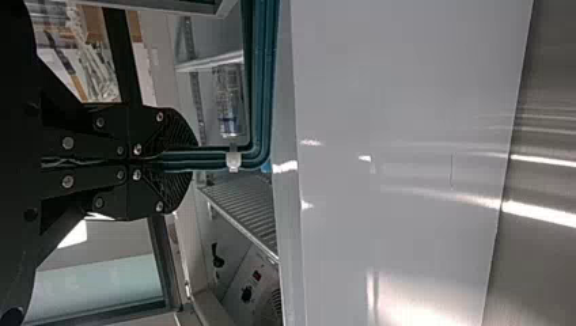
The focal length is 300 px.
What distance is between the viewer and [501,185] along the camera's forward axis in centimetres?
52.7

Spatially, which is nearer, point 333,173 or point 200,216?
point 333,173

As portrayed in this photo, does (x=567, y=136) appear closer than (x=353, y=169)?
No

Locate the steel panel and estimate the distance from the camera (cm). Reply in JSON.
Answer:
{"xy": [533, 265], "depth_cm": 51.9}

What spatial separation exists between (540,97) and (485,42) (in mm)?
171

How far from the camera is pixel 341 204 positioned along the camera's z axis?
0.284 metres

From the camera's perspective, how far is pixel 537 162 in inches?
19.13

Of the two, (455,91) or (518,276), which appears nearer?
(455,91)

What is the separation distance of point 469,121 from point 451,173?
0.076m

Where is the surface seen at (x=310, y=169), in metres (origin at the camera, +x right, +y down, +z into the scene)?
(0.019, 0.006, 0.252)

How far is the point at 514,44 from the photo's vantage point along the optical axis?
0.443 m

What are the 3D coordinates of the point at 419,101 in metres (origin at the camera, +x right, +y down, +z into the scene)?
(0.145, -0.067, 0.326)

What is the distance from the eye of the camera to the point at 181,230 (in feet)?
2.403

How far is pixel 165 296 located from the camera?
2.414 feet

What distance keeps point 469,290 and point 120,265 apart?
774mm

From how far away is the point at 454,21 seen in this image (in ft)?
1.099

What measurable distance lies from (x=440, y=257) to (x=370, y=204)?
217 mm

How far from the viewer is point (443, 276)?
0.462 m
